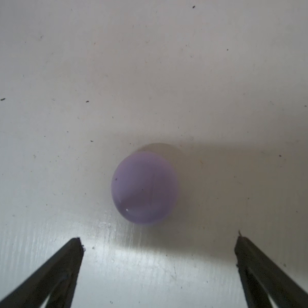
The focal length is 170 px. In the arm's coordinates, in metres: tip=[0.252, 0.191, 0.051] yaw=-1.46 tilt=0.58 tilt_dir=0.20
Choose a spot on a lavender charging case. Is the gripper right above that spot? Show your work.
Lavender charging case: pixel (145, 187)
Going straight down, the gripper lands at: (160, 224)
Gap right in the image ≈ -0.011 m
Gap up in the image ≈ 0.027 m
Image right, in the arm's axes = (cos(yaw), sin(yaw)) = (cos(-1.46), sin(-1.46)) = (0.111, -0.994)
Image up, in the arm's axes = (-sin(yaw), cos(yaw)) = (0.994, 0.111)
Move = gap right * image right + gap up * image up = -0.011 * (0.111, -0.994) + 0.027 * (0.994, 0.111) = (0.026, 0.014) m
Goal = tip + move = (0.252, 0.191) + (0.026, 0.014) = (0.278, 0.205) m
Distance to move = sqrt(0.026^2 + 0.014^2) = 0.030 m
Lined up (within 0.02 m)? 0.030 >= 0.02, so no
